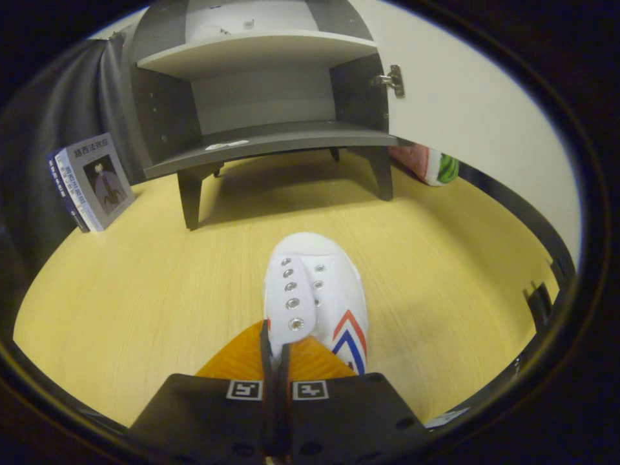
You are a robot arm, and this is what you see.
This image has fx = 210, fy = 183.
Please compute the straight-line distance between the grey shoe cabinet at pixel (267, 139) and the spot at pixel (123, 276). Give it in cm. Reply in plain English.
A string stretched from the grey shoe cabinet at pixel (267, 139) to the spot at pixel (123, 276) would measure 29.0 cm.
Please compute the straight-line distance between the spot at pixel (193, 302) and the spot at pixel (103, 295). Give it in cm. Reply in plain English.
A string stretched from the spot at pixel (193, 302) to the spot at pixel (103, 295) would measure 16.1 cm.
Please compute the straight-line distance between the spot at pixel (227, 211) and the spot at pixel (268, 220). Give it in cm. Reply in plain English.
A string stretched from the spot at pixel (227, 211) to the spot at pixel (268, 220) would measure 8.5 cm.
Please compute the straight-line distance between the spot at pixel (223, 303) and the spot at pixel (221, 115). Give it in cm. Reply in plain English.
A string stretched from the spot at pixel (223, 303) to the spot at pixel (221, 115) would measure 44.9 cm.
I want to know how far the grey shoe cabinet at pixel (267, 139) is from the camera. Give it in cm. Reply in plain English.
The camera is separated from the grey shoe cabinet at pixel (267, 139) by 23.8 cm.
